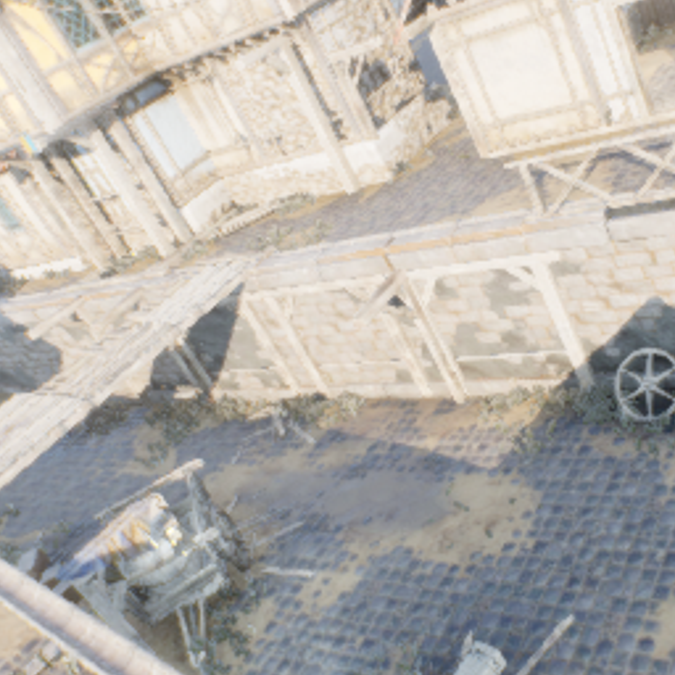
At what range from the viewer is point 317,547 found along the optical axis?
14768 mm

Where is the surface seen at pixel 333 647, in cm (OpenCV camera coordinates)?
(4, 445, 1265)

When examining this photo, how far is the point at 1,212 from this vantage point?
25420 mm

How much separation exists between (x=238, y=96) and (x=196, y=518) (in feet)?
33.9

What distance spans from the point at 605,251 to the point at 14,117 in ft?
42.4

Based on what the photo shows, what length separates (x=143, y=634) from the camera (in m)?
15.2

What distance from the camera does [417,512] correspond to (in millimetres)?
14172

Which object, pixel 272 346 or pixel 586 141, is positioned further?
pixel 272 346

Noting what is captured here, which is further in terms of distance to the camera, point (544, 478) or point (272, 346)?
point (272, 346)

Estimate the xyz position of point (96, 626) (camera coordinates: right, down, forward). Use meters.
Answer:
(-2.52, 3.10, 9.86)

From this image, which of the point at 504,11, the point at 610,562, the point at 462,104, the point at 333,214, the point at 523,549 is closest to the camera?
the point at 610,562

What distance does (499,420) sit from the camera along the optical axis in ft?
48.7

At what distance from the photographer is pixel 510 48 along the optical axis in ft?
49.9

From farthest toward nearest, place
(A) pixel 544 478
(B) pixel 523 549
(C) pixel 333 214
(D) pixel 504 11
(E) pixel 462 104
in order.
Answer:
(C) pixel 333 214 > (E) pixel 462 104 > (D) pixel 504 11 > (A) pixel 544 478 > (B) pixel 523 549

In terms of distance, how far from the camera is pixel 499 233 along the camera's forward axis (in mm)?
13481

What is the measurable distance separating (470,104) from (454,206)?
240 cm

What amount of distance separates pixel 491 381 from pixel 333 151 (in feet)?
21.6

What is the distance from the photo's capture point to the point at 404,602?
12.6 metres

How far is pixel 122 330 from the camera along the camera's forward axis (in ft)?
58.4

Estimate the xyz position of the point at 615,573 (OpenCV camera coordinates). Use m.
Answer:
(3.76, 3.14, 11.06)

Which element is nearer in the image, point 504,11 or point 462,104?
point 504,11

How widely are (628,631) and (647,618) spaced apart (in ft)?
0.93

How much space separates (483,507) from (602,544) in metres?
2.32
